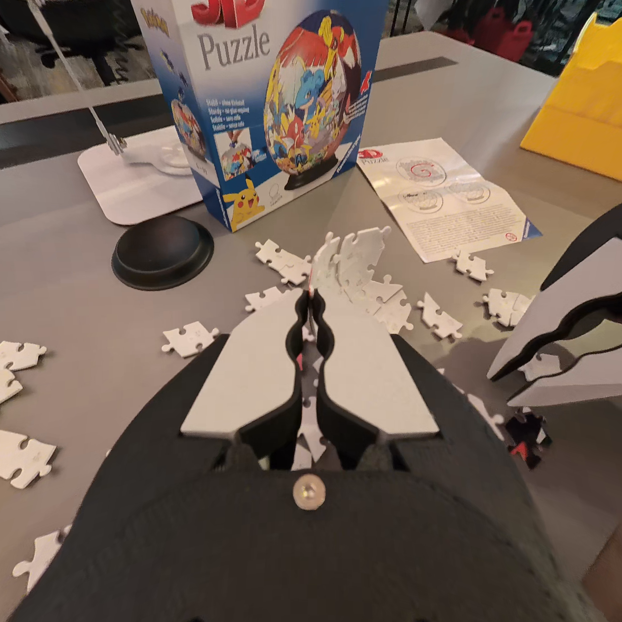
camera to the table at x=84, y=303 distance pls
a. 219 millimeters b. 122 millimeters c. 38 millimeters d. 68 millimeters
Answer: a. 219 millimeters
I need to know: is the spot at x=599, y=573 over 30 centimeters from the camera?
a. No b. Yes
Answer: a. No
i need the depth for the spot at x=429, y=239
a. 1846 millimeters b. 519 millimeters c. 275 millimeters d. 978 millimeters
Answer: c. 275 millimeters
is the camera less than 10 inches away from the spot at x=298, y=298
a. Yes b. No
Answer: a. Yes
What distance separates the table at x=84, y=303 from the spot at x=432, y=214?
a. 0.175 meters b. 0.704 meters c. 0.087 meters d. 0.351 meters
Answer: d. 0.351 meters
